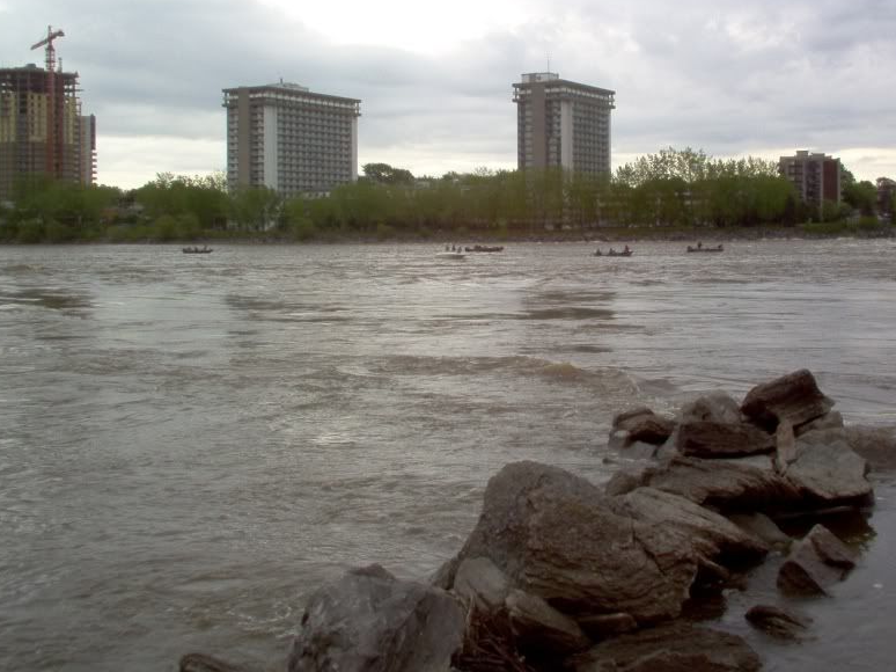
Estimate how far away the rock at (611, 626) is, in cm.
637.9
